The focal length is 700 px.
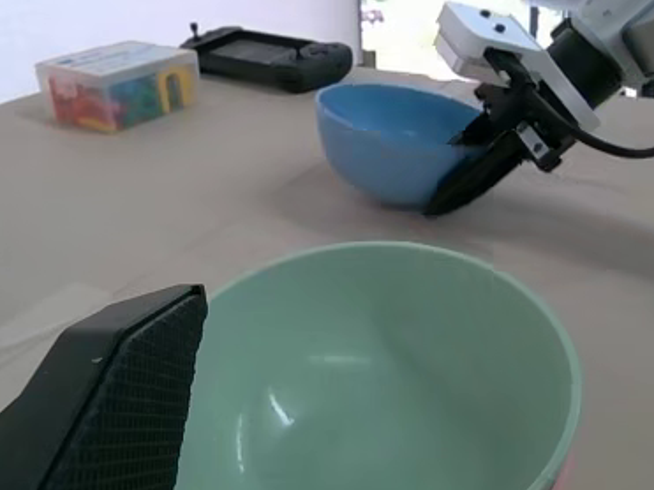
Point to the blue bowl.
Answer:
(392, 147)

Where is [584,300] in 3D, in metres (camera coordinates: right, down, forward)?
(0.137, 0.030, 0.361)

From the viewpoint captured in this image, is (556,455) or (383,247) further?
(383,247)

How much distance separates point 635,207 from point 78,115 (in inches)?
20.46

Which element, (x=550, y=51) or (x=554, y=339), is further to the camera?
(x=550, y=51)

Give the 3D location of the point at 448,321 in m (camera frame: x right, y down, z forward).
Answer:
(0.047, 0.030, 0.268)

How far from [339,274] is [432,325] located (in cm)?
4.2

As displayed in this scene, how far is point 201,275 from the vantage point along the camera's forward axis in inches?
16.50

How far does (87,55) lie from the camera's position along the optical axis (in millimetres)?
720

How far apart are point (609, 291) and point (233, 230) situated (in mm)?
241

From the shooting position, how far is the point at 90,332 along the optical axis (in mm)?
80

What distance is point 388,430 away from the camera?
26.9 centimetres

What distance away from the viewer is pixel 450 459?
0.827 feet

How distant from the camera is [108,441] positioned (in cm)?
6.9

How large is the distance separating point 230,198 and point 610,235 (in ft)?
0.877

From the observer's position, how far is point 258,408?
0.885 feet

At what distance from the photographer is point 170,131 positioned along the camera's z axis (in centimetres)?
66.4

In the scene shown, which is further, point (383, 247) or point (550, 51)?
point (550, 51)
